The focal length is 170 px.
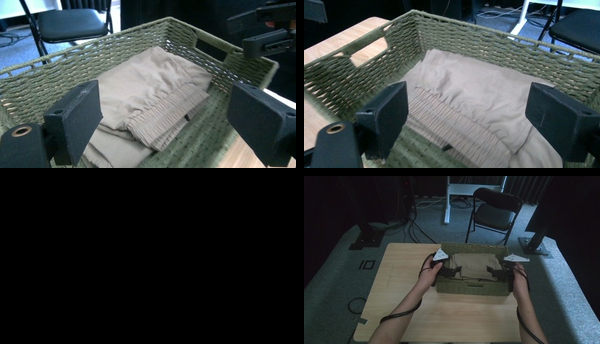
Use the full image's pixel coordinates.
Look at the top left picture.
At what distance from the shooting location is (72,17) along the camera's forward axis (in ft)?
3.40

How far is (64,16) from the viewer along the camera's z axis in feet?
3.42

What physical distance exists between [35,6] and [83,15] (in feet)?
2.71

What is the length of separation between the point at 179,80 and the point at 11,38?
75.36 inches

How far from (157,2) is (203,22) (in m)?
0.44

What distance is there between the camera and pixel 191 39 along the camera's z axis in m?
0.40

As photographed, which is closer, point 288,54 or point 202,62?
point 202,62

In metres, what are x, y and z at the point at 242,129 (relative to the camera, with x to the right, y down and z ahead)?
(0.050, 0.024, 0.086)

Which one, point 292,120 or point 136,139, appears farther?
point 136,139

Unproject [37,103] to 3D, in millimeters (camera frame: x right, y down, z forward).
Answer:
(-177, 30, 263)

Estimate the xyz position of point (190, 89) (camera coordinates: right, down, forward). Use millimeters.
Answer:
(87, 11, 333)

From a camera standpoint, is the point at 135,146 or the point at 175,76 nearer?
the point at 135,146

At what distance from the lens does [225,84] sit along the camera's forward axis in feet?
1.25

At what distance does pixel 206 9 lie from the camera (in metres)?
1.18

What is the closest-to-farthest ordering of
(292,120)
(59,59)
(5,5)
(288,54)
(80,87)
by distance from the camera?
(292,120) → (80,87) → (59,59) → (288,54) → (5,5)

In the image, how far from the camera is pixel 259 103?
0.244 feet

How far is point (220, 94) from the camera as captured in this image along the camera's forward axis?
15.26 inches

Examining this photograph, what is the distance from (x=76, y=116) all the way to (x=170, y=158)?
0.755ft

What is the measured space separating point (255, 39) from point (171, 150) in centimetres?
20.2

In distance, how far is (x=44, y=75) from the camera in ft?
0.82

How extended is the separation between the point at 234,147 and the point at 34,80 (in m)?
0.35

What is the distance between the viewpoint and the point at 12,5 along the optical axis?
1.44m

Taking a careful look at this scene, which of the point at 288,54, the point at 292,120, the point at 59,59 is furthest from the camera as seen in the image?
the point at 288,54
